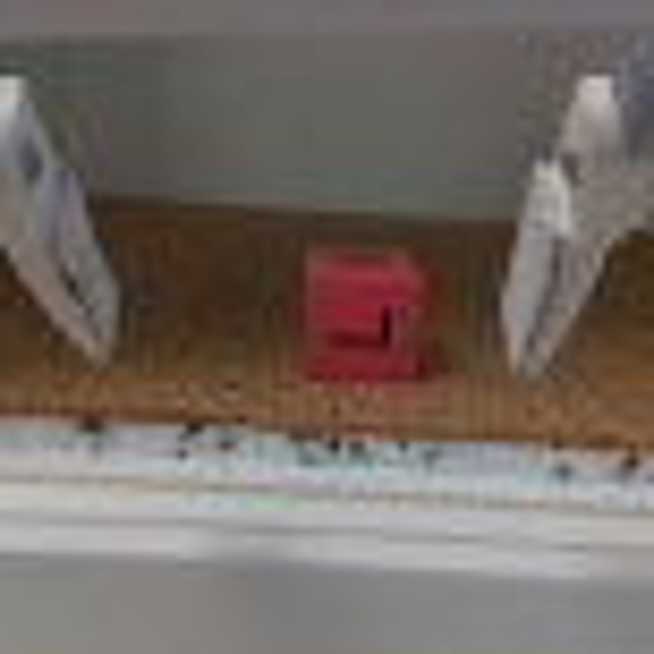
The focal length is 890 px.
point-to-point distance pixel column 89, row 165–pixel column 114, row 63 (centimetres): 6.2
farther one between pixel column 607, row 496 and pixel column 114, row 63: pixel column 114, row 63
larger camera distance pixel column 488, row 301 or pixel column 327, row 352: pixel column 488, row 301
